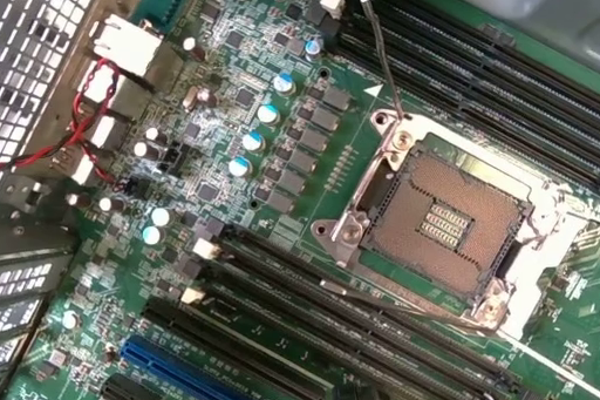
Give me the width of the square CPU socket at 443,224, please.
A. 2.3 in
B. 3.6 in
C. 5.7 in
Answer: A
